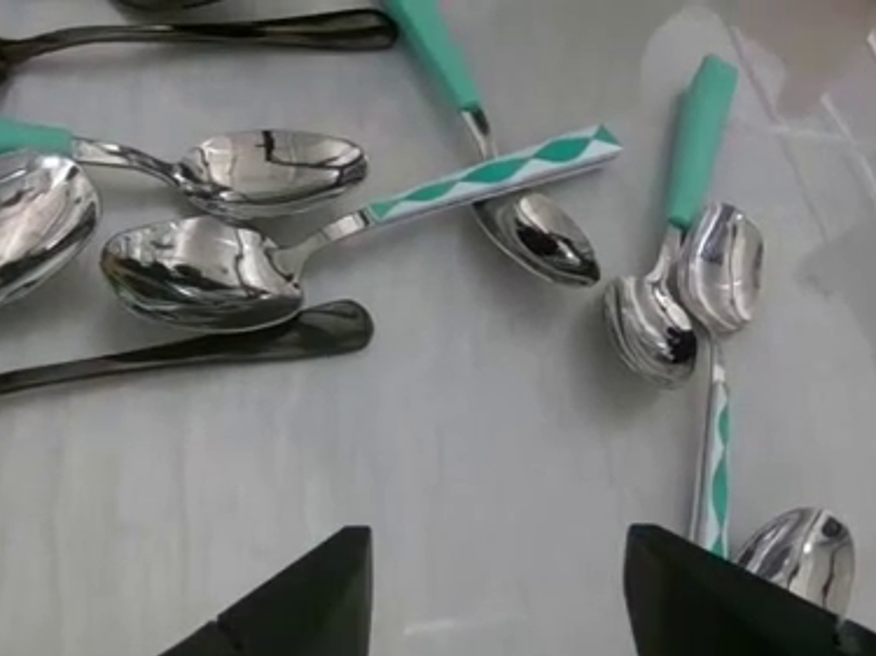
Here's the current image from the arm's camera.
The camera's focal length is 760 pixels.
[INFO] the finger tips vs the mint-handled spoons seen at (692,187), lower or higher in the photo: Lower.
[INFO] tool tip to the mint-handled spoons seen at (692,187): 22.9 cm.
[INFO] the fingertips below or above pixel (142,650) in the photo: Above.
